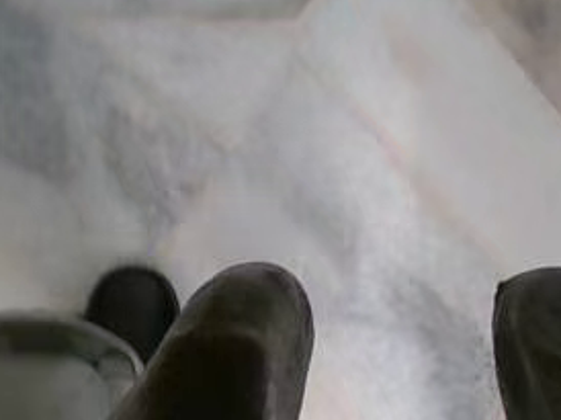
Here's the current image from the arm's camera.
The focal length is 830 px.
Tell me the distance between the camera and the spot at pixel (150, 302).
About 61 centimeters
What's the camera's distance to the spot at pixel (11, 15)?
About 63 centimeters
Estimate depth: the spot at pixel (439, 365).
About 65 centimeters
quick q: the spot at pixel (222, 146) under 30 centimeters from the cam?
No
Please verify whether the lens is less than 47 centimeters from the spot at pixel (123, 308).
No
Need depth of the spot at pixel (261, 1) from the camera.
About 64 centimeters
